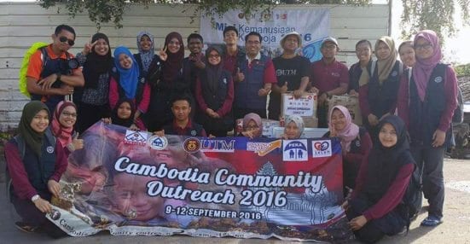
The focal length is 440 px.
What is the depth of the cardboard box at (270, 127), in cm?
541.0
